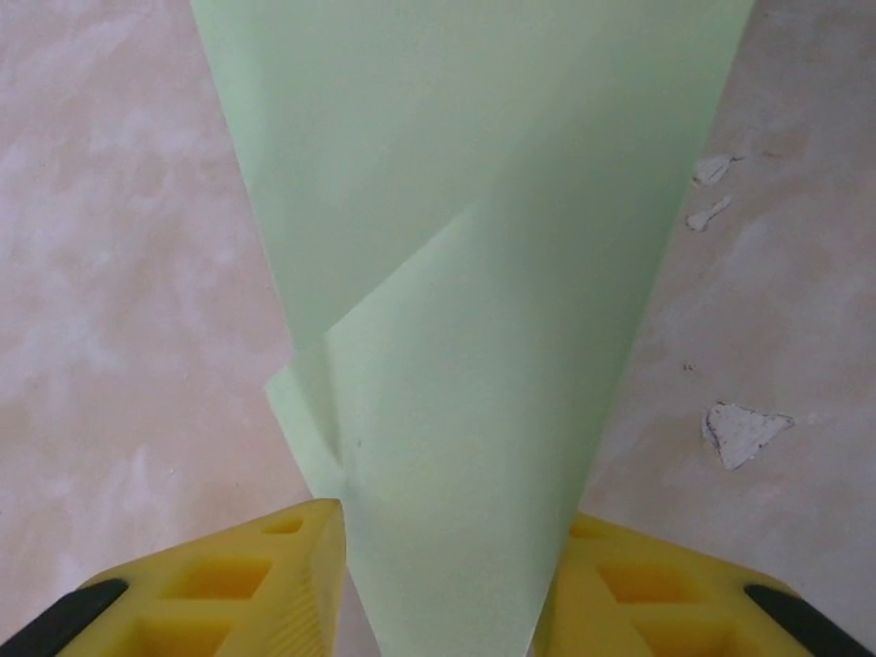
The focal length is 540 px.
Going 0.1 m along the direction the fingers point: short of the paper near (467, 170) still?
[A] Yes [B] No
B
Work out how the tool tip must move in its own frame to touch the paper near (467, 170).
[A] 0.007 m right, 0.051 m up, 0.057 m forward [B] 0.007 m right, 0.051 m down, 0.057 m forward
A
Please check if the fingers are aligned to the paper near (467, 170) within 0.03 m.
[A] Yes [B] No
B
